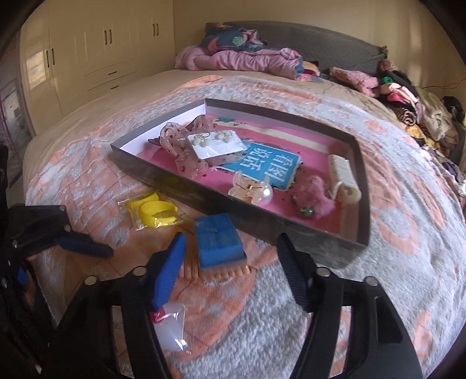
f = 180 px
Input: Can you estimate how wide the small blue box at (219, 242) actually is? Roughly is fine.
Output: roughly 3 centimetres
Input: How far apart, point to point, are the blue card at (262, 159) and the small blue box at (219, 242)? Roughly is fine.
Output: roughly 14 centimetres
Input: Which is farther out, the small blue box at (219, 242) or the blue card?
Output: the blue card
